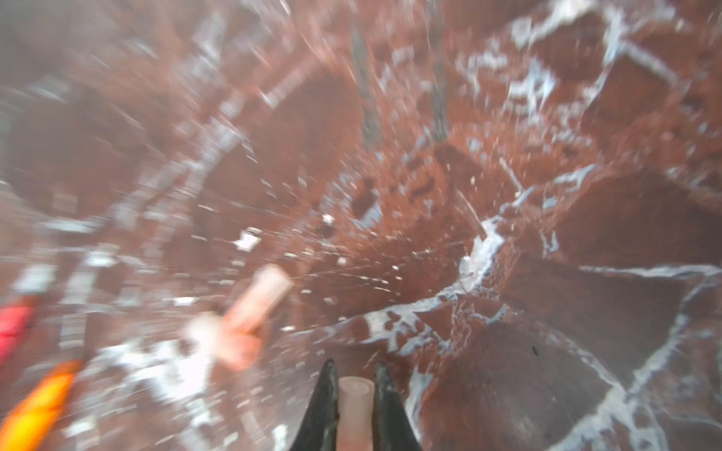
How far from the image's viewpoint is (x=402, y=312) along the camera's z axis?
0.133 metres

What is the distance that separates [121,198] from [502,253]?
0.244 meters

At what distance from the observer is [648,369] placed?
11.3 cm

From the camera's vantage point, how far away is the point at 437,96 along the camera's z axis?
0.510ft

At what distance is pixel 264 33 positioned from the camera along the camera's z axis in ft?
0.611

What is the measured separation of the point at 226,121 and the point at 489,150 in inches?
6.69

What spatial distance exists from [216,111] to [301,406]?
183 millimetres

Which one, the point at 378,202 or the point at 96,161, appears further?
the point at 96,161

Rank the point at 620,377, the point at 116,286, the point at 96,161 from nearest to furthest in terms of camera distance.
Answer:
the point at 620,377
the point at 116,286
the point at 96,161

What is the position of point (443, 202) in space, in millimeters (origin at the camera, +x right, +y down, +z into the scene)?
(51, -13, 142)

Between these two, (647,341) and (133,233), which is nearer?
(647,341)

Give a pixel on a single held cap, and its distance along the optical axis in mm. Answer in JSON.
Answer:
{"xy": [354, 410], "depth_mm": 78}

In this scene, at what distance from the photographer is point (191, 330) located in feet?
0.454

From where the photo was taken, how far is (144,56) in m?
0.200

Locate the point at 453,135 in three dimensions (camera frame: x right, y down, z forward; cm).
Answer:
(6.0, -5.1, 14.9)

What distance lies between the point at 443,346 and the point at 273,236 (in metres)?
0.109

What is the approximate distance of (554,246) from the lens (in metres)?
0.129

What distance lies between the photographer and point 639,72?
0.459 feet
